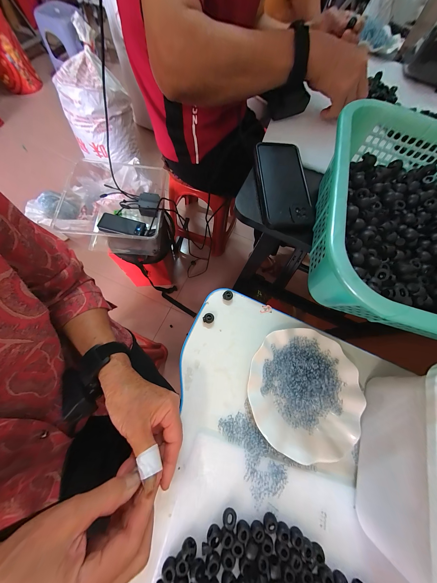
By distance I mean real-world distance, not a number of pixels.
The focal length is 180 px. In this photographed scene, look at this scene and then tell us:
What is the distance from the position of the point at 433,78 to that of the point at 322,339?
77.4 centimetres

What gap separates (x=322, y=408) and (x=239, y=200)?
357 mm

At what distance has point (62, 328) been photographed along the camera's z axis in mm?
279

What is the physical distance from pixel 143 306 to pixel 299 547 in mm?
912

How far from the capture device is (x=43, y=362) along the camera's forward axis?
0.245 metres

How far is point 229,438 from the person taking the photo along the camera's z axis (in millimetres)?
272

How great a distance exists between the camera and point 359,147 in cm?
28.1

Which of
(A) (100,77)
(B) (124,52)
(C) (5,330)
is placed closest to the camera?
(C) (5,330)

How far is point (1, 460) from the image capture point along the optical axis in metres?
0.221

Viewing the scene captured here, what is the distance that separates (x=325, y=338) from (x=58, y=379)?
42.3 centimetres

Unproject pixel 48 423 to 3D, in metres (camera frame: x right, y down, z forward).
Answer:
(-0.236, 0.183, 0.255)

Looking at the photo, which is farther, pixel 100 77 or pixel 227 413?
pixel 100 77

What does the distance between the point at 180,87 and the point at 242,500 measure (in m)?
0.620

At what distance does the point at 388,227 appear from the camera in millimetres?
244

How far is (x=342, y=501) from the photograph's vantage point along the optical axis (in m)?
0.259

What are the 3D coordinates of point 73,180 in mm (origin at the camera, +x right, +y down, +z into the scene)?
(-785, -602, 996)

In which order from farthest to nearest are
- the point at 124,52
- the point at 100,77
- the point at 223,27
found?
the point at 124,52 > the point at 100,77 > the point at 223,27

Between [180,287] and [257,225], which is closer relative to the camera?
[257,225]

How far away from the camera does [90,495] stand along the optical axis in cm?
17.5

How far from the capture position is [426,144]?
10.21 inches

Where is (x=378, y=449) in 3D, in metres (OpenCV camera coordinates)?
(0.221, 0.218, 0.253)

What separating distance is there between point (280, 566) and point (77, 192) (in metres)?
1.538

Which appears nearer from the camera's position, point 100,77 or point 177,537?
point 177,537
